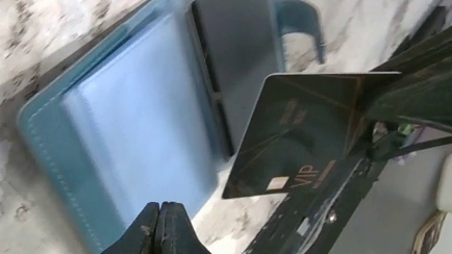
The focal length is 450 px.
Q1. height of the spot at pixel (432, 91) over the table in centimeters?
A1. ~9.9 cm.

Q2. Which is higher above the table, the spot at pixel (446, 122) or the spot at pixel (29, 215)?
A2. The spot at pixel (446, 122).

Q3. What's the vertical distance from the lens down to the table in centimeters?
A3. ~13.9 cm.

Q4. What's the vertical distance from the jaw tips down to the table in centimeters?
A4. ~4.6 cm.

